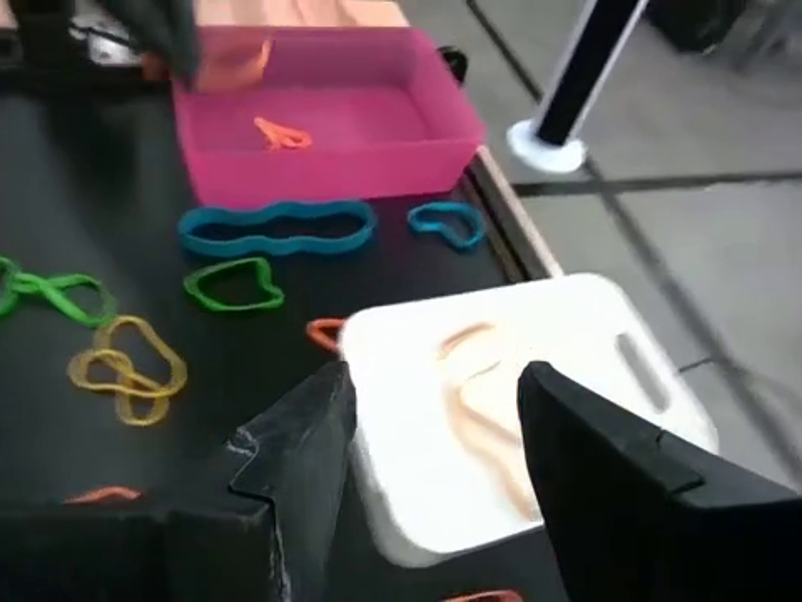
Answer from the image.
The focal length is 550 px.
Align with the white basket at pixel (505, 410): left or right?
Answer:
Right, that's it.
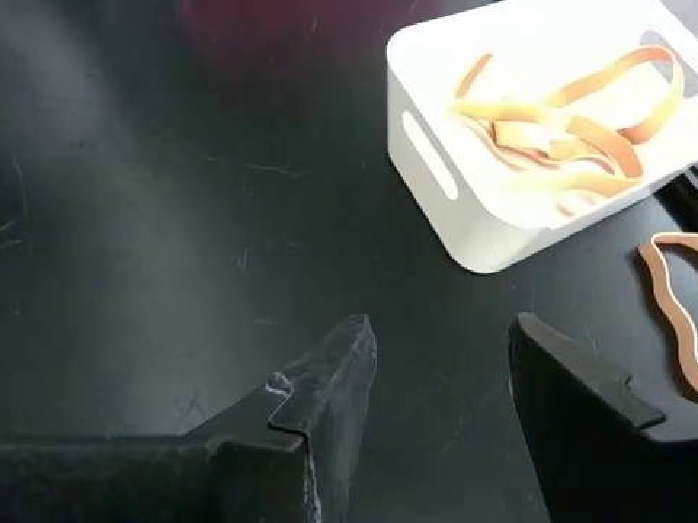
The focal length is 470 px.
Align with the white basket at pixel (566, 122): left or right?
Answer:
Right, that's it.
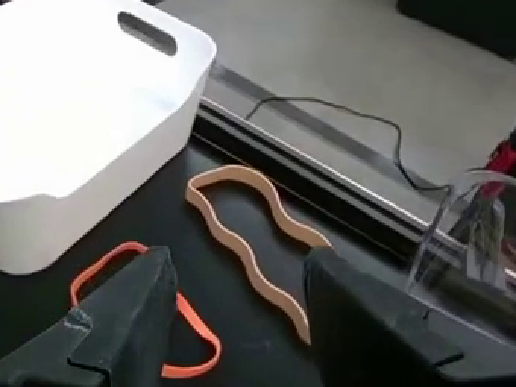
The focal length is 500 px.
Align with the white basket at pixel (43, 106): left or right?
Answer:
Left, that's it.
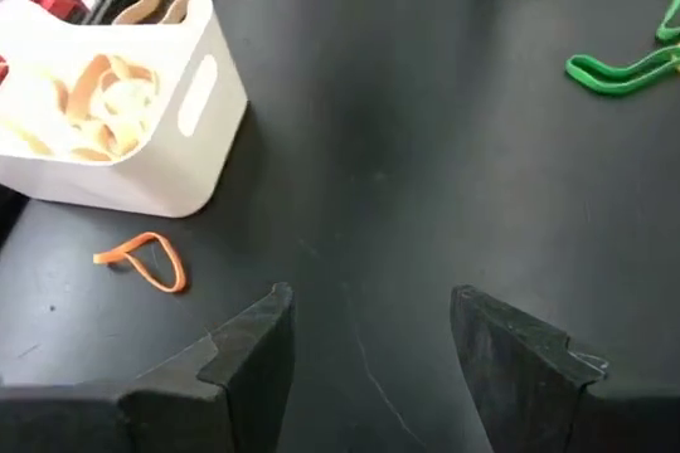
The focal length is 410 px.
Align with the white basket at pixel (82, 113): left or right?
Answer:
Left, that's it.
